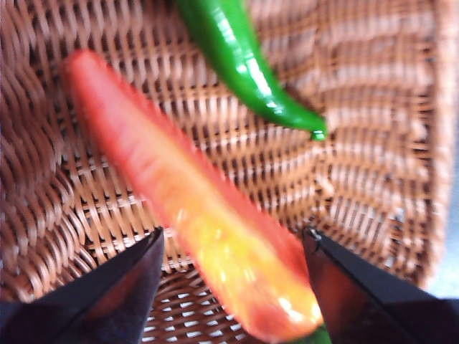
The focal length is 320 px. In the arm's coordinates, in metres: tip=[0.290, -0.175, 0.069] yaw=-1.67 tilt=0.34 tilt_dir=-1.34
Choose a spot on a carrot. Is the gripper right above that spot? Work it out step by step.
Carrot: at (193, 215)
Spot straight below the gripper: (237, 250)
Error right in the picture ≈ -0.016 m
Error up in the picture ≈ 0.016 m
Picture right, in the arm's axes = (cos(yaw), sin(yaw)) = (cos(-1.67), sin(-1.67)) = (-0.099, -0.995)
Picture up, in the arm's axes = (-sin(yaw), cos(yaw)) = (0.995, -0.099)
Move = error right · picture right + error up · picture up = -0.016 · (-0.099, -0.995) + 0.016 · (0.995, -0.099) = (0.018, 0.014) m
New position = tip + move = (0.290, -0.175) + (0.018, 0.014) = (0.308, -0.161) m
Length of the move = √(0.018² + 0.014²) = 0.023 m
Lined up (within 0.02 m)? 0.023 ≥ 0.02, so no
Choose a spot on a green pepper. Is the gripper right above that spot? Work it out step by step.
Green pepper: at (244, 64)
Spot straight below the gripper: (237, 250)
Error right in the picture ≈ 0.015 m
Error up in the picture ≈ 0.070 m
Picture right, in the arm's axes = (cos(yaw), sin(yaw)) = (cos(-1.67), sin(-1.67)) = (-0.099, -0.995)
Picture up, in the arm's axes = (-sin(yaw), cos(yaw)) = (0.995, -0.099)
Move = error right · picture right + error up · picture up = 0.015 · (-0.099, -0.995) + 0.070 · (0.995, -0.099) = (0.068, -0.022) m
New position = tip + move = (0.290, -0.175) + (0.068, -0.022) = (0.358, -0.197) m
Length of the move = √(0.068² + (-0.022)²) = 0.071 m
Lined up (within 0.02 m)? 0.071 ≥ 0.02, so no
